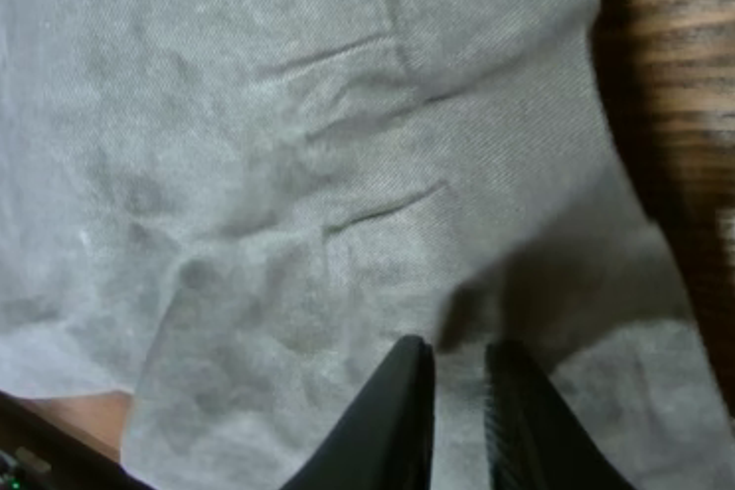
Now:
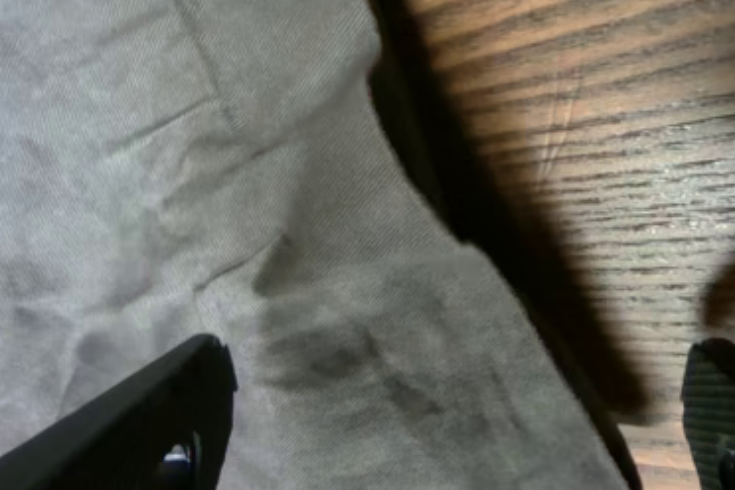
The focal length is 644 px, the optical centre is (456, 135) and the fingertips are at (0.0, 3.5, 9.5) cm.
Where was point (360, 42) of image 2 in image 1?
out of view
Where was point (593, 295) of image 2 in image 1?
out of view
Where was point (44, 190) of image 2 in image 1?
[183, 109]
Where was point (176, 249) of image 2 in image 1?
[315, 187]
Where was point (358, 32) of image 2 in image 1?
out of view
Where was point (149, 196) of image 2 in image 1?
[290, 129]
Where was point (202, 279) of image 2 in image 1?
[338, 222]
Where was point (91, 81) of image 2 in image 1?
[258, 3]
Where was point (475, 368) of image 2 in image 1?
[618, 353]
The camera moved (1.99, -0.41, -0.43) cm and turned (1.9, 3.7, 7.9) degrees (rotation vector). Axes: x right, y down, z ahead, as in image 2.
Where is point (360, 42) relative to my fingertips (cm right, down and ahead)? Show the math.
Match in image 1: out of view, so can't triangulate
Depth by eye ≈ 9.3 cm
Right of the camera = (x − centre x) × depth ÷ focal length = (360 − 456) × 9.3 ÷ 644 = -1.4 cm
Down from the camera = (y − centre y) × depth ÷ focal length = (42 − 135) × 9.3 ÷ 644 = -1.3 cm
From the fingertips = (right, down, depth) − fingertips = (-1.4, -1.3, 9.3) − (0.0, 3.5, 9.5) = (-1.4, -4.8, -0.2) cm
Between the fingers? no
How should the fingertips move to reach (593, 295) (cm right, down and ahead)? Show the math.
Match in image 1: out of view, so can't triangulate
Depth by eye ≈ 10.7 cm
Right of the camera = (x − centre x) × depth ÷ focal length = (593 − 456) × 10.7 ÷ 644 = 2.3 cm
Down from the camera = (y − centre y) × depth ÷ focal length = (295 − 135) × 10.7 ÷ 644 = 2.7 cm
From the fingertips = (right, down, depth) − fingertips = (2.3, 2.7, 10.7) − (0.0, 3.5, 9.5) = (2.3, -0.8, 1.2) cm
Between the fingers? maybe
